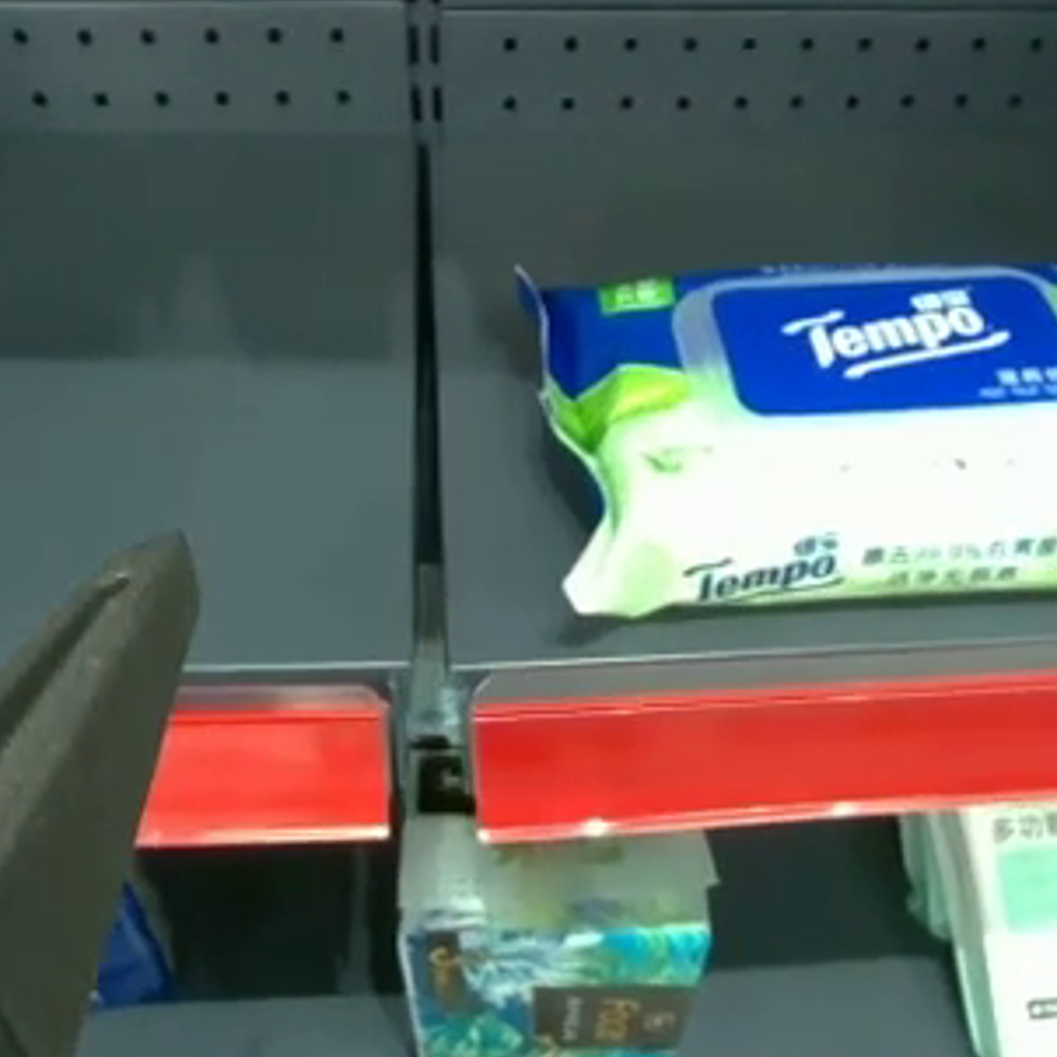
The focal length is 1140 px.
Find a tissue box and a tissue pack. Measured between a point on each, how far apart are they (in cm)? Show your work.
Tissue box: at (551, 929), depth ~ 47.6 cm
Tissue pack: at (852, 432), depth ~ 28.8 cm
Gap across the image ~ 19.4 cm
Depth gap = 47.6 - 28.8 = 18.8 cm
Straight-line distance = sqrt(gap across the image**2 + depth gap**2) = sqrt(19.4**2 + 18.8**2) = 27.0 cm
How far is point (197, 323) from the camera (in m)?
0.392
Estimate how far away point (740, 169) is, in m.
0.474
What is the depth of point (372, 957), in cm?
67.4
